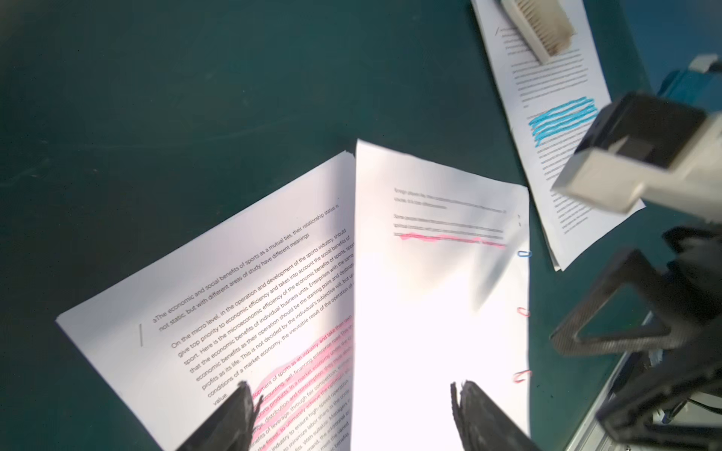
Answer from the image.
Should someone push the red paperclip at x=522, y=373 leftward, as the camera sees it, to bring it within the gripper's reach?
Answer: yes
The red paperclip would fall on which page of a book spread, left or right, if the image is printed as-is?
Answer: right
